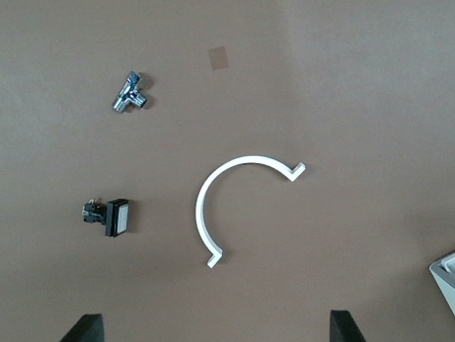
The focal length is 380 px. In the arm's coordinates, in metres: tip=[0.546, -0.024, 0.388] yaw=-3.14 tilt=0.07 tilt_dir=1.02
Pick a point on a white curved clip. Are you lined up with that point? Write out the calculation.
White curved clip: at (247, 160)
Where the gripper would land: (245, 178)
Gap right in the picture ≈ 0.003 m
Gap up in the picture ≈ 0.026 m
Picture right, in the arm's axes = (cos(yaw), sin(yaw)) = (cos(-3.14), sin(-3.14)) = (-1.000, -0.002)
Picture up, in the arm's axes = (-sin(yaw), cos(yaw)) = (0.002, -1.000)
Move = gap right · picture right + gap up · picture up = 0.003 · (-1.000, -0.002) + 0.026 · (0.002, -1.000) = (-0.003, -0.026) m
Goal = tip + move = (0.546, -0.024) + (-0.003, -0.026) = (0.543, -0.050) m
Length of the move = √((-0.003)² + (-0.026)²) = 0.026 m
Lined up (within 0.02 m)? 0.026 ≥ 0.02, so no
